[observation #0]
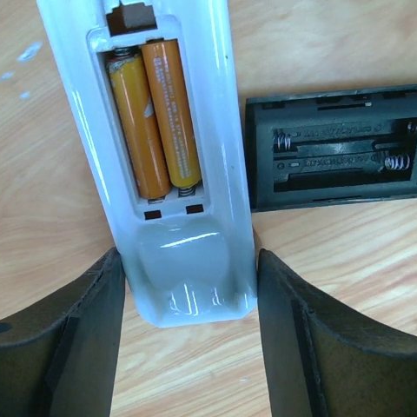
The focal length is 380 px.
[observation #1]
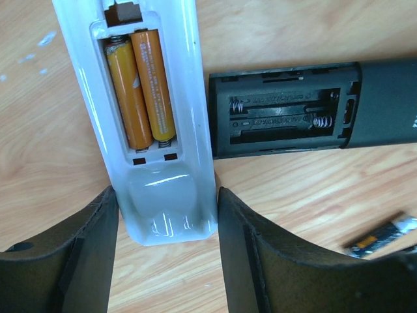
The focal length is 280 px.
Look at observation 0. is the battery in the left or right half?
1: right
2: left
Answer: 2: left
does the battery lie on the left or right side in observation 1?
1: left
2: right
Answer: 1: left
